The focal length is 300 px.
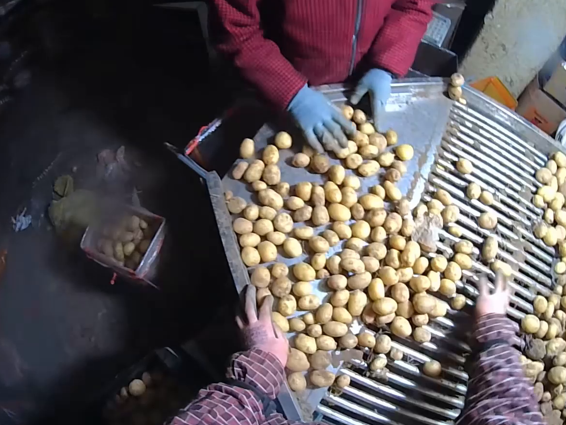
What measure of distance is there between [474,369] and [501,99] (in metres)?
1.222

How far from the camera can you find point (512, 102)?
3.239 feet

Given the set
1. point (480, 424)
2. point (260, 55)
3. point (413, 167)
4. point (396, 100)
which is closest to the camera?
point (480, 424)

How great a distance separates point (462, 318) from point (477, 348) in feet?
0.510

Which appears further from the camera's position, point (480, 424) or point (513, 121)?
point (513, 121)

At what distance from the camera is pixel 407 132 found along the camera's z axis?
2.401 ft

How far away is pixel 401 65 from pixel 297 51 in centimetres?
25.5

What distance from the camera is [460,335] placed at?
1.773ft

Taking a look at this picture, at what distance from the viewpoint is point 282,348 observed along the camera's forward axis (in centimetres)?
48.3

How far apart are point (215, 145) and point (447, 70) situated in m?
1.029

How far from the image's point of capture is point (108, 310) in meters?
1.283

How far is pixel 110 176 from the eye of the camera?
4.605 feet

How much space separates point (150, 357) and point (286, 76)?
740 millimetres

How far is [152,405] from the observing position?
0.626m

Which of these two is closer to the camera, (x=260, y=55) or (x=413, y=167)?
(x=260, y=55)

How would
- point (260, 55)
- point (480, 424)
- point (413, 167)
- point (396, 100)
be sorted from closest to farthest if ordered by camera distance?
point (480, 424), point (260, 55), point (413, 167), point (396, 100)

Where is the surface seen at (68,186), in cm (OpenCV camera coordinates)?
(-120.0, -13.3, 133.6)

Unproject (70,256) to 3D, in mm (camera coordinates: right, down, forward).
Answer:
(-1177, 243, 1317)

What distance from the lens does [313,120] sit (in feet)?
2.134

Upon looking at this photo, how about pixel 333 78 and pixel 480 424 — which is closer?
pixel 480 424

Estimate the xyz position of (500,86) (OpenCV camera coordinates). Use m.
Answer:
(1.005, -0.591, 1.022)

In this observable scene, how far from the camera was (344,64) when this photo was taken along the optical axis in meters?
0.658

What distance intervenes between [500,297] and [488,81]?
111.5 centimetres
